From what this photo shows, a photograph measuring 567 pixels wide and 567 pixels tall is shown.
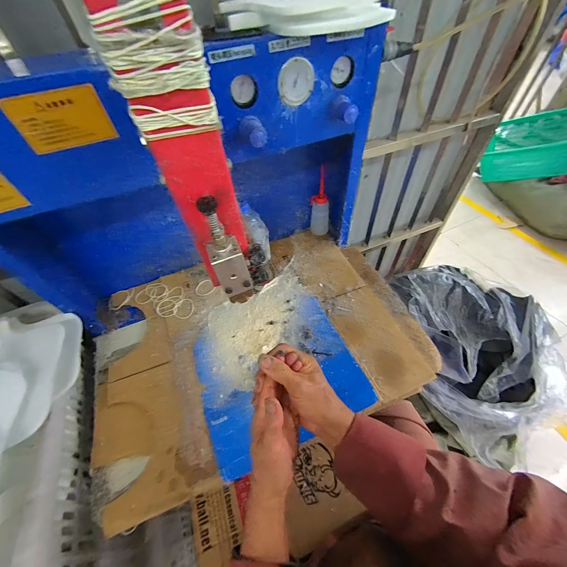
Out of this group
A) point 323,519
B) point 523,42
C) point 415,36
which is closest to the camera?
point 323,519

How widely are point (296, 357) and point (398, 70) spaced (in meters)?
0.666

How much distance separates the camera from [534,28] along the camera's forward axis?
59.1 centimetres

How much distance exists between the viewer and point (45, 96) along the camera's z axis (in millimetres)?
297

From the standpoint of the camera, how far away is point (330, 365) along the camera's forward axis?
511 millimetres

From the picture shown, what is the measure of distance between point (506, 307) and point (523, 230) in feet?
3.693

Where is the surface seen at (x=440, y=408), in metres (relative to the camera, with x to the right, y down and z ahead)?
(0.428, 0.341, 0.704)

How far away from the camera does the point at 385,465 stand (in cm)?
30.1

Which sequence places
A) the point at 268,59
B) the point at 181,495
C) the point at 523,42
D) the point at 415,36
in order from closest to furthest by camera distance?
the point at 268,59 → the point at 181,495 → the point at 415,36 → the point at 523,42

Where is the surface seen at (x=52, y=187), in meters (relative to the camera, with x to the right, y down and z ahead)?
(-0.323, -0.134, 0.361)

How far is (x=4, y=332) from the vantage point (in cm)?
45.2

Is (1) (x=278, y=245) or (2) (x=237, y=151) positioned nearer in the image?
(2) (x=237, y=151)

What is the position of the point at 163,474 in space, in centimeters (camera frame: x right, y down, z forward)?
(-19.7, 31.4, 42.3)

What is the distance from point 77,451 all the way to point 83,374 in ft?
0.513

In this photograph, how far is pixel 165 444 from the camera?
1.464ft

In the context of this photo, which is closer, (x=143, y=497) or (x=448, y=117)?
(x=143, y=497)

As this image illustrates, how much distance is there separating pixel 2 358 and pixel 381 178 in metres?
0.924

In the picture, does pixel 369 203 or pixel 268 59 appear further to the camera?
pixel 369 203

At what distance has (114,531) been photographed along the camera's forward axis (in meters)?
0.378

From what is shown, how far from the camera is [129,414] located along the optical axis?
478 mm

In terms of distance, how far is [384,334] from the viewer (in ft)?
1.807

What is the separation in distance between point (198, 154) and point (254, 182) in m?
0.391

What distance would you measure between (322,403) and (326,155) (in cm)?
53.5
